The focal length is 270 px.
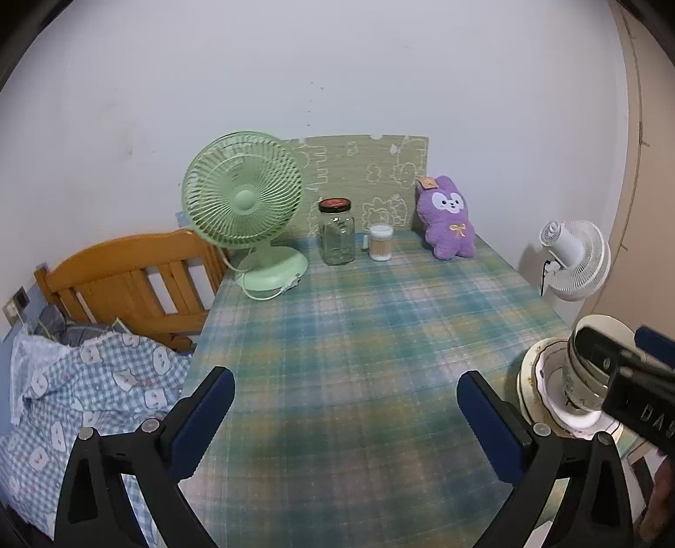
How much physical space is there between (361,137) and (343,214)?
215 millimetres

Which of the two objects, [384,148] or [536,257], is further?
[536,257]

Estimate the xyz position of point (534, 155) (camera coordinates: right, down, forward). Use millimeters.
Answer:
(626, -396, 626)

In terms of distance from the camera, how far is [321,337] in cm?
42.6

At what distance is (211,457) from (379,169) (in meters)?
0.68

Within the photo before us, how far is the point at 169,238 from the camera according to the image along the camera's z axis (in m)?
0.63

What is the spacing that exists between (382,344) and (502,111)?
2.379 ft

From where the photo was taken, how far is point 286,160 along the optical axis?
40.9 centimetres

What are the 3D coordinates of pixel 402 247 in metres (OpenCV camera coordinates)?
(0.165, -0.069, 0.672)

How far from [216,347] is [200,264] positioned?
14.92 inches

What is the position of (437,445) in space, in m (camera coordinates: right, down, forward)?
(0.118, 0.202, 0.253)

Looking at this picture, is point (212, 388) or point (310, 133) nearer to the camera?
point (212, 388)

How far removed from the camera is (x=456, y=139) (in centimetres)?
60.4

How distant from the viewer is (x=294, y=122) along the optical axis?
0.56m

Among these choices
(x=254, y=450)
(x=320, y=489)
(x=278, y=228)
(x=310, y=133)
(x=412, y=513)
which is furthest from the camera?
(x=310, y=133)

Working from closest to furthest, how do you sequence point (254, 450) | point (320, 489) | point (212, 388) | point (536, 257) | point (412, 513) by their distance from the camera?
point (212, 388), point (412, 513), point (320, 489), point (254, 450), point (536, 257)

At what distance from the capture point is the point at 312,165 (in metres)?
0.62

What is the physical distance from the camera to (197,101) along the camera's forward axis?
1.584ft

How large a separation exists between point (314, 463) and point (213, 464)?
0.420ft

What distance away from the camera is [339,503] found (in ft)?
0.67

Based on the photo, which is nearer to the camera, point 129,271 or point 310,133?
point 310,133

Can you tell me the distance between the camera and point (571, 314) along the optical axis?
1.04 metres

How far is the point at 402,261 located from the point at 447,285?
0.13m
